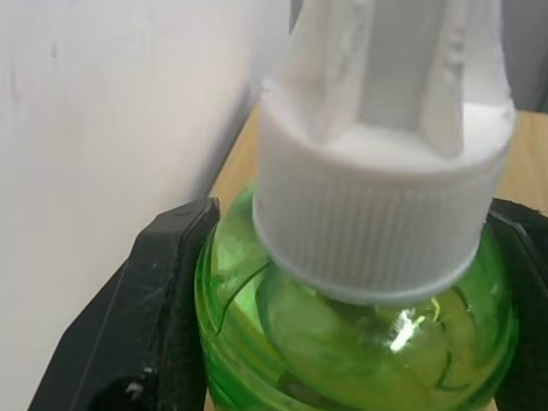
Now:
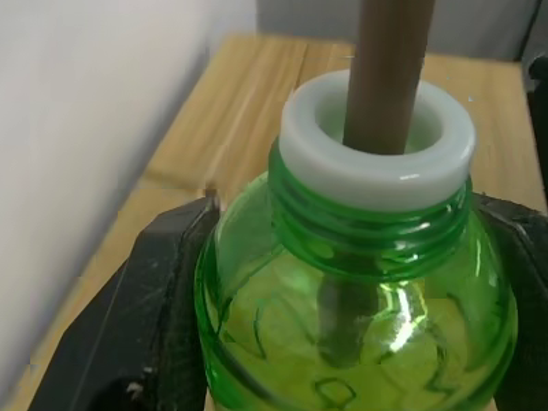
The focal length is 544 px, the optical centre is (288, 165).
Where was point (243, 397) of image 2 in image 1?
on the gripper
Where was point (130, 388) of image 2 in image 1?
on the gripper
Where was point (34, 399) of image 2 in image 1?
on the gripper
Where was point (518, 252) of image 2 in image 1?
on the gripper
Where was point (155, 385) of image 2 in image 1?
on the gripper
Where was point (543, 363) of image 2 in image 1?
on the gripper
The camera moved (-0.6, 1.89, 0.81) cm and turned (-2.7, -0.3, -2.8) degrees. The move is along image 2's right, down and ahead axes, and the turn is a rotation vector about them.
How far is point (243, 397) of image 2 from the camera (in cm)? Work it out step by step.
In image 1: it moves with the camera, so can't triangulate
Depth by eye: about 6.9 cm
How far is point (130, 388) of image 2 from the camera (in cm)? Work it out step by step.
In image 1: it moves with the camera, so can't triangulate
Depth by eye: about 5.7 cm
